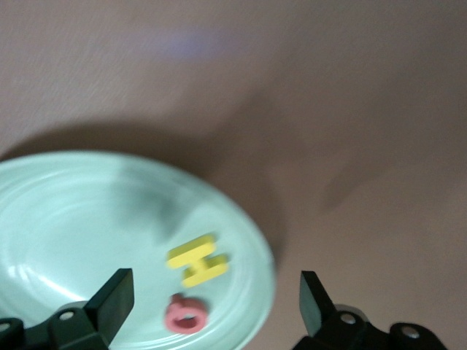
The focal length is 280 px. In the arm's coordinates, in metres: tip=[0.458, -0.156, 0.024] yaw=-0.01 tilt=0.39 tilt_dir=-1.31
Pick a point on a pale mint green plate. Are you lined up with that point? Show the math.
Pale mint green plate: at (85, 215)
Spot straight below the gripper: (215, 254)
Offset right in the picture: about -0.075 m
Offset up in the picture: about 0.036 m
Picture right, in the arm's axes = (cos(yaw), sin(yaw)) = (cos(-0.01), sin(-0.01)) = (1.000, -0.010)
Picture up, in the arm's axes = (-sin(yaw), cos(yaw)) = (0.010, 1.000)
Move = offset right * picture right + offset up * picture up = -0.075 * (1.000, -0.010) + 0.036 * (0.010, 1.000) = (-0.075, 0.037) m
Goal = tip + move = (0.458, -0.156) + (-0.075, 0.037) = (0.383, -0.119) m
Length of the move = sqrt((-0.075)^2 + 0.037^2) = 0.084 m
Lined up (within 0.02 m)? 0.084 >= 0.02, so no
